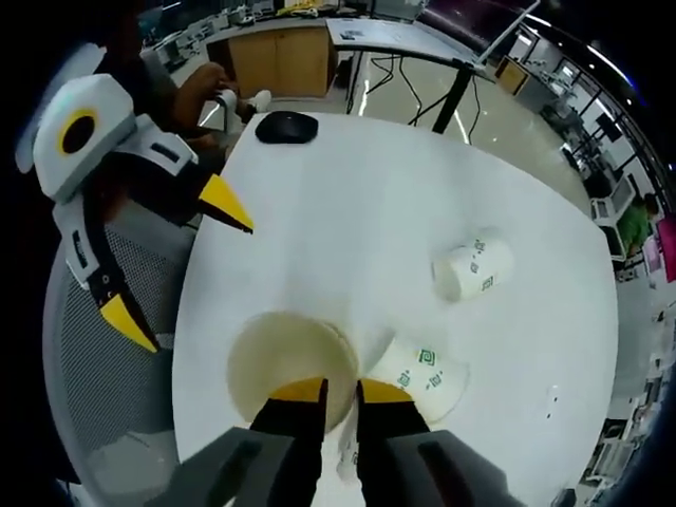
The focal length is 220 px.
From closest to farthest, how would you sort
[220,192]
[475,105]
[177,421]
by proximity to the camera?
[220,192], [177,421], [475,105]

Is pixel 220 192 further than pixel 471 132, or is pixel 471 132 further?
pixel 471 132

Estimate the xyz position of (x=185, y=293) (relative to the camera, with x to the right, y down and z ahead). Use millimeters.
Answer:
(-189, 28, 224)

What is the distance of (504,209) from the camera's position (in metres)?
0.290

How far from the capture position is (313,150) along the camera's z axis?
0.291 metres

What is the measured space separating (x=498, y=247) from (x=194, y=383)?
14.75 inches

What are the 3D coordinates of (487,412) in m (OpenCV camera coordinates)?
(0.199, 0.192, 0.203)

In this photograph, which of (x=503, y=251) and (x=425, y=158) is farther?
(x=425, y=158)

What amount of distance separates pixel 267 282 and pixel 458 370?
0.210 metres

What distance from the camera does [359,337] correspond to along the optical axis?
22.5 cm

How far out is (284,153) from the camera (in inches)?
11.31

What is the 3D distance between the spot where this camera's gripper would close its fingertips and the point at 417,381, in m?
0.072

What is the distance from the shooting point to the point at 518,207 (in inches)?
11.66

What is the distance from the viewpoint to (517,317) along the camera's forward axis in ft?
0.790

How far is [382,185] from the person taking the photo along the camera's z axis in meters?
0.279

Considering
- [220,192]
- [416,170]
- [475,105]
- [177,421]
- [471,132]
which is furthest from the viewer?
[475,105]

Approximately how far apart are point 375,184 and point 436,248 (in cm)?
11.6

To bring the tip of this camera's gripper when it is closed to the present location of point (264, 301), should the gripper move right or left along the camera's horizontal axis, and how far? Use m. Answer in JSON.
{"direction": "left", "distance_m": 0.092}

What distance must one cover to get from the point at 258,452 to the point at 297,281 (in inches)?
7.85

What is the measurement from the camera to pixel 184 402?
0.185 metres

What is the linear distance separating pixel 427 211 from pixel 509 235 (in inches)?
6.19

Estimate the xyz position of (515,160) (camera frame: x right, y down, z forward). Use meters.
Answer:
(1.713, -1.071, 1.443)

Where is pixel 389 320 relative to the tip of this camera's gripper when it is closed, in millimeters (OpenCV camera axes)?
(42, -1, 104)

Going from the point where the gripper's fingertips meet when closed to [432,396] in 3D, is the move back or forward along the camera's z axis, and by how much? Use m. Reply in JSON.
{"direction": "forward", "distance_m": 0.026}

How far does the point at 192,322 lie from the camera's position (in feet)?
0.705

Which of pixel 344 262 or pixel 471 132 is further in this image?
pixel 471 132

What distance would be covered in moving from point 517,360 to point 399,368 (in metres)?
0.220
